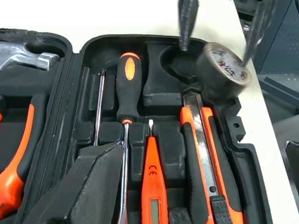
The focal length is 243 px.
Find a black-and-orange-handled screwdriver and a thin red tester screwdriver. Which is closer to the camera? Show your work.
Black-and-orange-handled screwdriver: pixel (126, 82), depth ≈ 21.6 cm
Thin red tester screwdriver: pixel (155, 204), depth ≈ 16.4 cm
Compare the depths: 16.4 < 21.6
Closer: thin red tester screwdriver
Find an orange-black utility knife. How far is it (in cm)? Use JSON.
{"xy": [206, 174], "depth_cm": 18.8}
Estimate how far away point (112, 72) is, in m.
0.23
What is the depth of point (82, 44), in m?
0.26
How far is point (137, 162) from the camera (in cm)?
18.1
